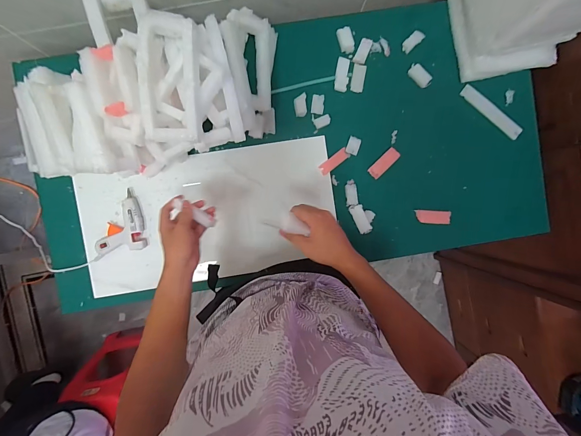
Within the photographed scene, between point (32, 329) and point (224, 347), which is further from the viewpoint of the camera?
point (32, 329)

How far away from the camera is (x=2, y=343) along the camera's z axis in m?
1.231

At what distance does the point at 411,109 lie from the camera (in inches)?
28.13

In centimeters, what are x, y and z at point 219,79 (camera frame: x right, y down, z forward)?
(-12.1, -23.5, 50.9)

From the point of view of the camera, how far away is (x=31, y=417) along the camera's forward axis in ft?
3.369

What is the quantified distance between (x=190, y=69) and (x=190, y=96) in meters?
0.038

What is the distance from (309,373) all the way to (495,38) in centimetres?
71.2

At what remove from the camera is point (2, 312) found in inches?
49.11

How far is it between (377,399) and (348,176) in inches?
21.32

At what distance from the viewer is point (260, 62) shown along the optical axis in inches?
25.58

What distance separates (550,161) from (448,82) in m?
0.328

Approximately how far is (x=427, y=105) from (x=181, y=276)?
0.664 m

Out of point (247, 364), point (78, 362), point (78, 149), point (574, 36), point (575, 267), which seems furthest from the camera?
point (78, 362)

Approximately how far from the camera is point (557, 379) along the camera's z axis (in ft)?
2.915

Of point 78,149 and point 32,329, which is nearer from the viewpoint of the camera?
point 78,149

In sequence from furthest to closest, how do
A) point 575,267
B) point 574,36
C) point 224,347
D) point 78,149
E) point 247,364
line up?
1. point 575,267
2. point 574,36
3. point 78,149
4. point 224,347
5. point 247,364

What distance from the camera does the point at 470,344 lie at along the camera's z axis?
1274mm

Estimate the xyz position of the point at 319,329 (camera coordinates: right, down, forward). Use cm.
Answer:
(3.5, 13.6, 36.9)

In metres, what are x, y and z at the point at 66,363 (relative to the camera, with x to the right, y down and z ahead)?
(-0.915, 0.594, 1.227)

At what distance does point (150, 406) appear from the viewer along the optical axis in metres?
0.404

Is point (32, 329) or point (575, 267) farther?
point (32, 329)

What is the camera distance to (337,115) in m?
0.709

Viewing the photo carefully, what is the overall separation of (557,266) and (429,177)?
441 mm
